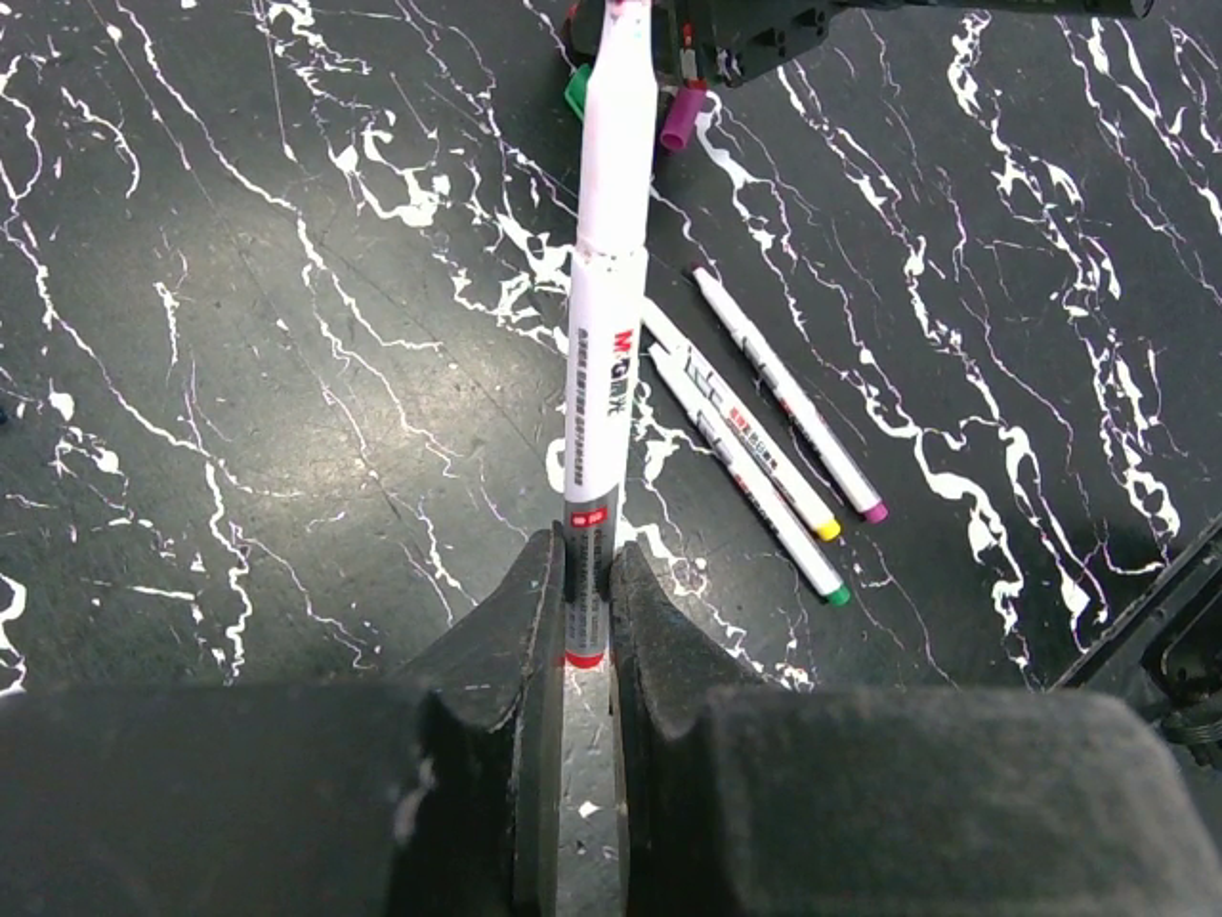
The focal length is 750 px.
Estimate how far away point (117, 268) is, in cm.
23.9
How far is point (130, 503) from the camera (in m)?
0.23
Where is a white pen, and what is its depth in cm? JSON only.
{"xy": [860, 491], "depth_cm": 30.8}
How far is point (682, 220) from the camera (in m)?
0.31
